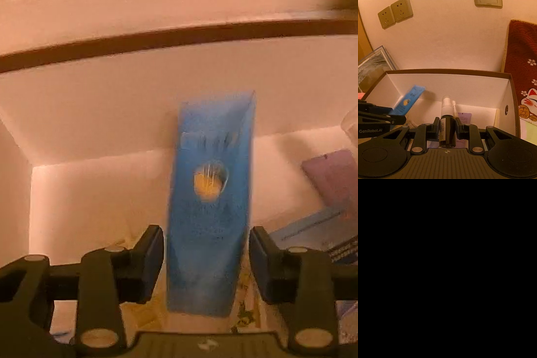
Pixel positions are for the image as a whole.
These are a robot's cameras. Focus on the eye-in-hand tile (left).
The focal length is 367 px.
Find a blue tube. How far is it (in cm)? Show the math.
Location: (212, 202)
Endpoints: (169, 202), (249, 207)
Apparent size = √((249 − 169)² + (207 − 202)²) = 80 px
Actual size ≈ 3.6 cm
Depth = focal length × actual size ÷ apparent size = 367 × 3.6 ÷ 80 = 16.5 cm
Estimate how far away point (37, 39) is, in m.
0.350
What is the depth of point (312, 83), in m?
0.249
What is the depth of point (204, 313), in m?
0.136
